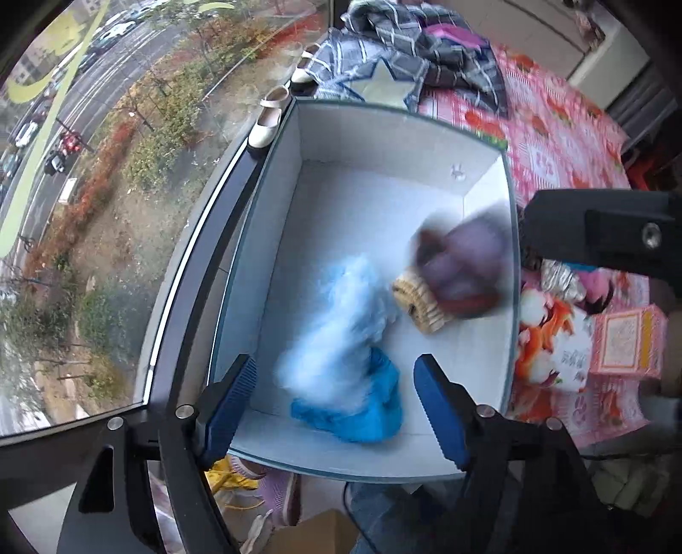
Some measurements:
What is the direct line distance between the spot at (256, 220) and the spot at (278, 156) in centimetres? The Euclidean distance from the spot at (256, 220) to the spot at (278, 156) measures 5.8 centimetres.
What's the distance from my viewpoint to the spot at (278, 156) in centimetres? Looking through the camera, the spot at (278, 156) is about 18.1 centimetres away.
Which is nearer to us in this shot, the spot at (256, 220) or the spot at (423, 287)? Depth-wise, of the spot at (256, 220) and the spot at (423, 287), the nearer is the spot at (256, 220).
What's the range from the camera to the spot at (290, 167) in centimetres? The spot at (290, 167) lies at roughly 22.8 centimetres from the camera.
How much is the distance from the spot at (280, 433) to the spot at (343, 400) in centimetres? The actual distance between the spot at (280, 433) and the spot at (343, 400) is close to 5.8 centimetres.
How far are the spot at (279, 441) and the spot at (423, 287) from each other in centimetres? The 3D distance between the spot at (279, 441) and the spot at (423, 287) comes to 16.7 centimetres.
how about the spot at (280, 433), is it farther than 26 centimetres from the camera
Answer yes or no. no
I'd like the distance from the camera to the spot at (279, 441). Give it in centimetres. The spot at (279, 441) sits 16.6 centimetres from the camera.
